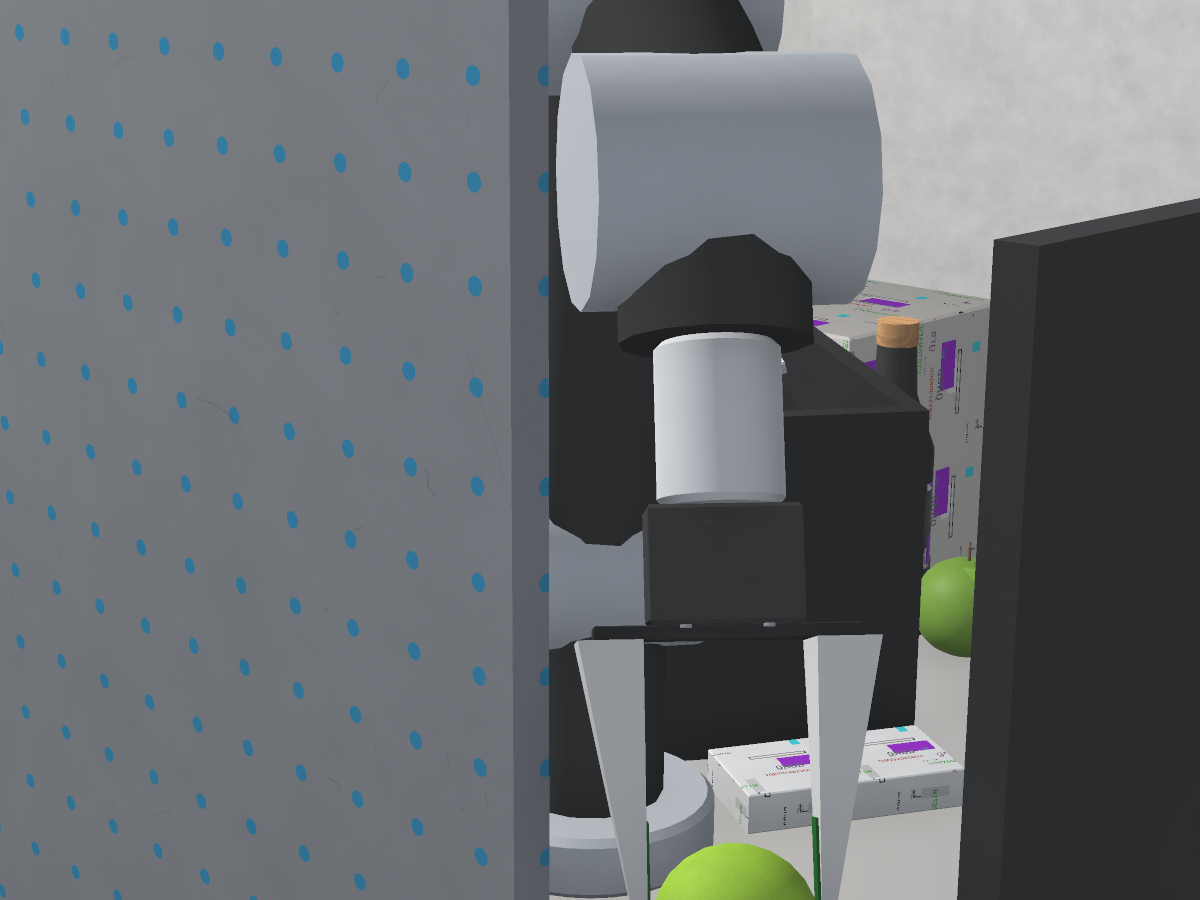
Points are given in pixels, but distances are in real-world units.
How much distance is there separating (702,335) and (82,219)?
1.038 ft

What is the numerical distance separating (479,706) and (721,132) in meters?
0.249

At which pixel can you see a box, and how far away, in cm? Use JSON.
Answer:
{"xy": [884, 786], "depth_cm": 121.3}

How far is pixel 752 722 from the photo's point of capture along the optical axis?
129.6 centimetres

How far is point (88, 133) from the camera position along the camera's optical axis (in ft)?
3.118

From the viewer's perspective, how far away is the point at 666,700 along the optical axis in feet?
4.206

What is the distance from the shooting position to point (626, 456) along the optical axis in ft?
3.458

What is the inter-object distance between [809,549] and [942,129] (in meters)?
2.815

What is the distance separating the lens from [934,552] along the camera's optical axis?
303.9 cm

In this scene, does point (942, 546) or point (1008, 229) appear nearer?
point (942, 546)

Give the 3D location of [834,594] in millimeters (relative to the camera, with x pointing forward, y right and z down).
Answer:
(1284, 146, 90)

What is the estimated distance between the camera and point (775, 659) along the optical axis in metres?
1.288

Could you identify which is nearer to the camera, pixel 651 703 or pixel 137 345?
pixel 137 345

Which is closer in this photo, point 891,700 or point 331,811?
point 331,811

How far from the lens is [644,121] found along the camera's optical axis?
0.819 m

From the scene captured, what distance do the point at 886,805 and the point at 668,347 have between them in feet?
1.534

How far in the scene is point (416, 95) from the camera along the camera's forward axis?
78.8 cm

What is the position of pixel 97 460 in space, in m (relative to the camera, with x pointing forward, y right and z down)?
(0.998, -0.242, 0.005)
